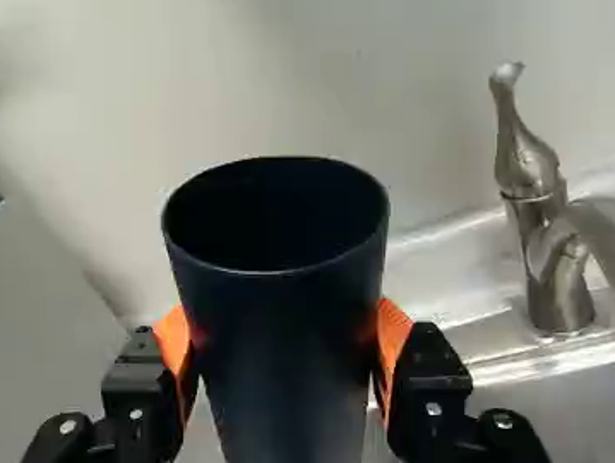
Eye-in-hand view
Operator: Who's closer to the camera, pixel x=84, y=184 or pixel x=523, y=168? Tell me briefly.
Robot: It looks like pixel x=523, y=168 is nearer.
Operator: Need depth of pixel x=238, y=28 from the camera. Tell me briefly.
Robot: That's 40.4 centimeters.
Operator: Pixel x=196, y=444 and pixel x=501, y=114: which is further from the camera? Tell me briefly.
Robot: Pixel x=196, y=444 is the more distant one.
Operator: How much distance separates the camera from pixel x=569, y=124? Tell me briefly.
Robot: Approximately 43.6 centimeters.
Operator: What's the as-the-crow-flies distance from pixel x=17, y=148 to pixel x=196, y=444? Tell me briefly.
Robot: I'd say 41.6 centimeters.
